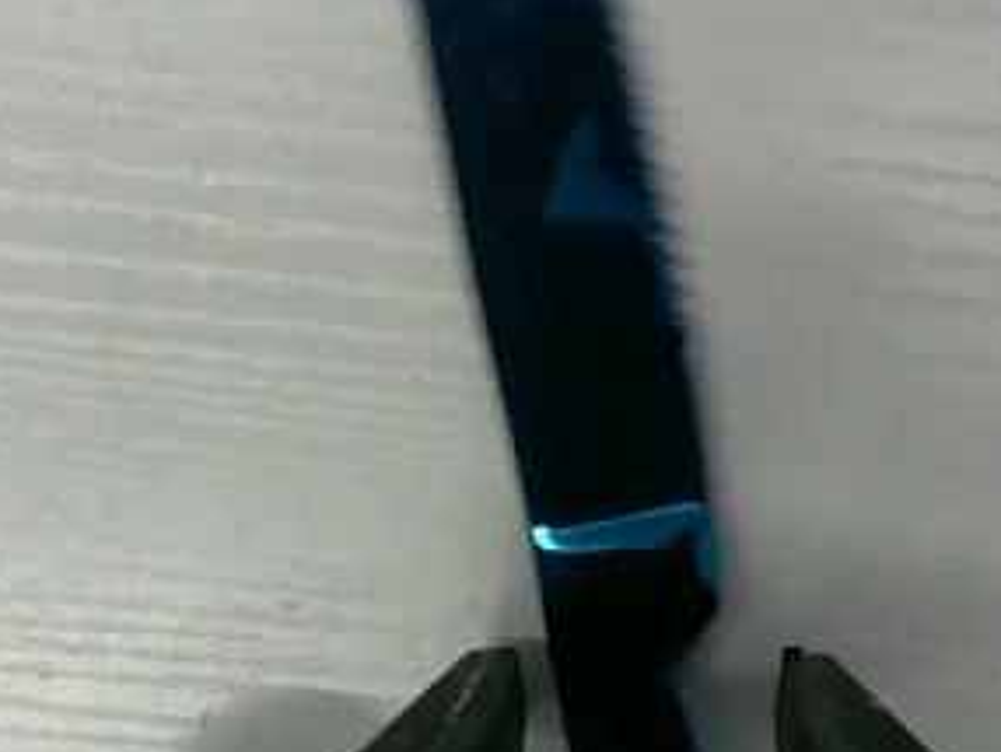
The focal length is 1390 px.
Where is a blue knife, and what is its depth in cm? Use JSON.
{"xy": [551, 169], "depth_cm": 13.5}
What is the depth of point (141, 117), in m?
0.14
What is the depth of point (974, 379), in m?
0.14
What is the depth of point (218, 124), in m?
0.14
